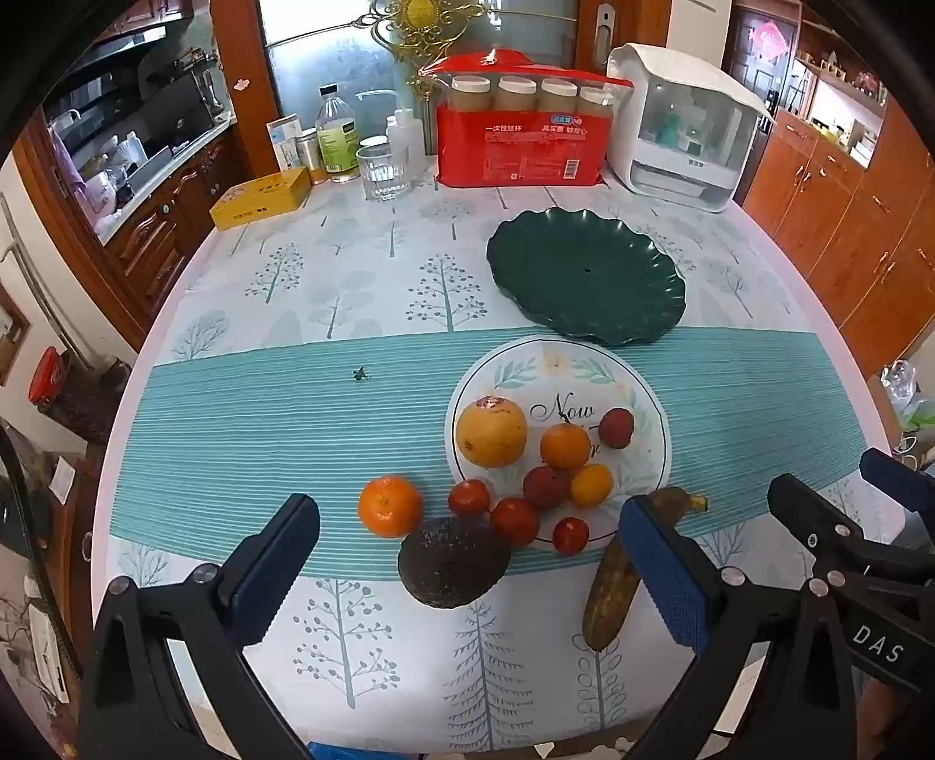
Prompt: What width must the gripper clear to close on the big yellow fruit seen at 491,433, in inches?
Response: 2.0

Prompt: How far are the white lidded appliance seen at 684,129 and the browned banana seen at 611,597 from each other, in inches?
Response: 27.2

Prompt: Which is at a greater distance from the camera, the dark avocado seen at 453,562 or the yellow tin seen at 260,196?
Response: yellow tin

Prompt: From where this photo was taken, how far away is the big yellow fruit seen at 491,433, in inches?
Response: 9.7

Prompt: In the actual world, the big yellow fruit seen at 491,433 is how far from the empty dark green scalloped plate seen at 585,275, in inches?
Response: 10.1

